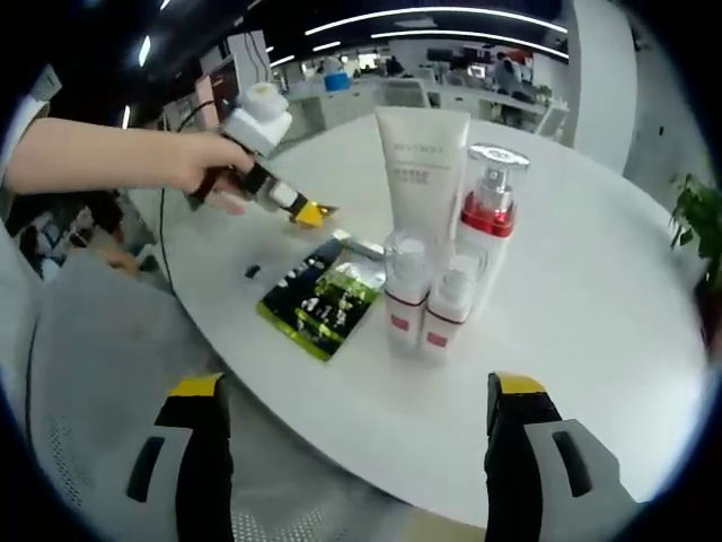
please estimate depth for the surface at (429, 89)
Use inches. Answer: I'd estimate 70.1 in.
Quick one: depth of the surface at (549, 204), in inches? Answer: It's roughly 13.4 in from the lens.
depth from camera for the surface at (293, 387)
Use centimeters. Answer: Looks like 20.0 cm.
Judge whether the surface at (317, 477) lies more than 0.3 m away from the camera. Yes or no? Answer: no
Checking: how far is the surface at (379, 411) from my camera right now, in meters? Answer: Looks like 0.178 m.
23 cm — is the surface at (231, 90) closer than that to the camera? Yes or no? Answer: no
